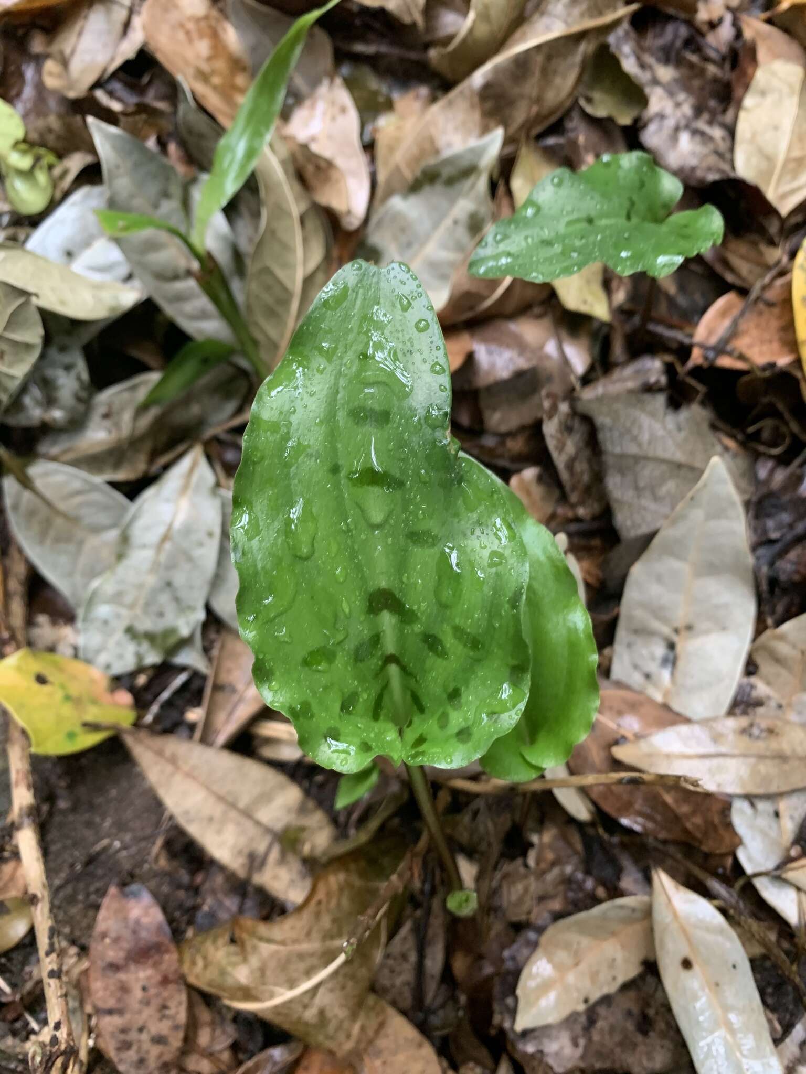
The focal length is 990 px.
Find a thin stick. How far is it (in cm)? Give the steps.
Pixel: (40, 893)
Edges: (8, 717), (65, 1067)
Span in the image = √((65 − 8)² + (1067 − 717)²) = 355 px
Real span ≈ 10.3 cm
Distance = focal length × real span ÷ span in the image = 990 × 10.3 ÷ 355 = 28.7 cm
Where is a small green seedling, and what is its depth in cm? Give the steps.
Pixel: (398, 562)
Edges: (317, 299), (462, 905)
Span in the image = √((462 − 317)² + (905 − 299)²) = 623 px
Real span ≈ 14.4 cm
Distance = focal length × real span ÷ span in the image = 990 × 14.4 ÷ 623 = 22.9 cm
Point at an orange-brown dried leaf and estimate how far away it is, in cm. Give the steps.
Pixel: (650, 800)
Edges: (596, 717), (712, 852)
Span in the image = √((712 − 596)² + (852 − 717)²) = 178 px
Real span ≈ 5.3 cm
Distance = focal length × real span ÷ span in the image = 990 × 5.3 ÷ 178 = 29.5 cm
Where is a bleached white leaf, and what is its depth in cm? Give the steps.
Pixel: (691, 605)
Edges: (672, 706), (717, 457)
Span in the image = √((717 − 672)² + (706 − 457)²) = 253 px
Real span ≈ 7.9 cm
Distance = focal length × real span ÷ span in the image = 990 × 7.9 ÷ 253 = 30.9 cm
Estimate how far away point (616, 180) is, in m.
0.31
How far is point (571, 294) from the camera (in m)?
0.34
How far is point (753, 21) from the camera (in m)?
0.35
